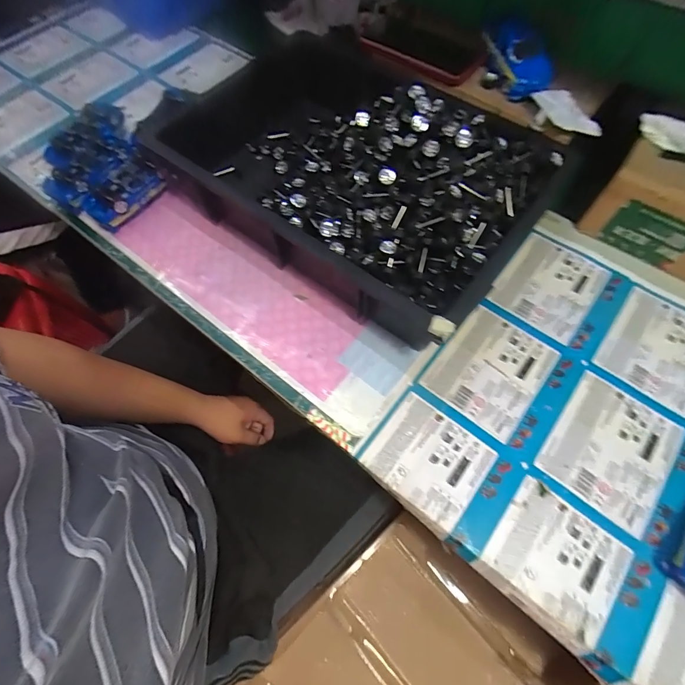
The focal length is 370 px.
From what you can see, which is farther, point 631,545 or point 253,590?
point 253,590

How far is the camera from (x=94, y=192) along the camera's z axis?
1.730 feet

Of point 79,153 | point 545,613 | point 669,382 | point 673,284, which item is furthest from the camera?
point 79,153

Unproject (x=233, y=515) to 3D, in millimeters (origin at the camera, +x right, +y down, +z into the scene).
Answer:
(-126, 200, 424)

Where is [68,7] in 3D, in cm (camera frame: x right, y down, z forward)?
(-62.8, -76.6, 86.5)

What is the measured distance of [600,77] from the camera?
526 millimetres

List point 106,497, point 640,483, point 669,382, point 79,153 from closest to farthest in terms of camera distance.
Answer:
point 106,497
point 640,483
point 669,382
point 79,153

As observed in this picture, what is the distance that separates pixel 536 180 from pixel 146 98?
680mm

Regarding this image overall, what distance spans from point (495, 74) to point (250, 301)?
17.51 inches

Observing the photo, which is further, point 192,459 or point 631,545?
point 192,459

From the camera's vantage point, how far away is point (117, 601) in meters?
0.23

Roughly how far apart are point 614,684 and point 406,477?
0.789 feet

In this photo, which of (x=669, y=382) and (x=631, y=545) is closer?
(x=631, y=545)

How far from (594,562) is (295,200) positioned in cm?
48.8

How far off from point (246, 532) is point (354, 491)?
5.61 inches

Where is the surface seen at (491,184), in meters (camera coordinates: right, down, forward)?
(0.173, -0.183, 0.436)

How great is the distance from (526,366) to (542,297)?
0.10 m

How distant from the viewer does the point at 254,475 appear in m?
0.48

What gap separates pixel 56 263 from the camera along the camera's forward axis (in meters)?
1.28

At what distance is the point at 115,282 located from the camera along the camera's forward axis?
115.0cm

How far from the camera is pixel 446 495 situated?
36.4 cm

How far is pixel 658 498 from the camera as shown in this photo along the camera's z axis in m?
0.37

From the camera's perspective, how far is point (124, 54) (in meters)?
0.78
